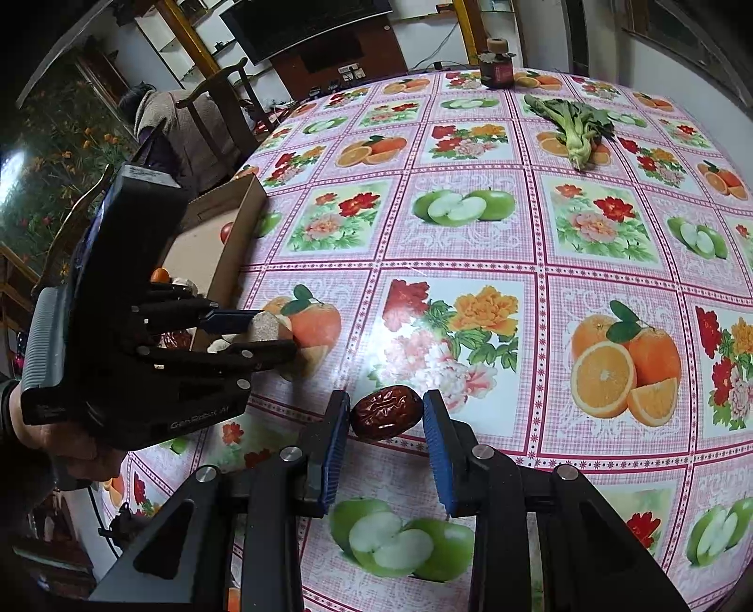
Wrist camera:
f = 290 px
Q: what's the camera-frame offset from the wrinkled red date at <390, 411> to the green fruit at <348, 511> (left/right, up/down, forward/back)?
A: left by 2.4 centimetres, down by 7.6 centimetres, forward by 3.1 centimetres
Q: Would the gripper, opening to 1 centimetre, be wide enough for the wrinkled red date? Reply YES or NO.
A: NO
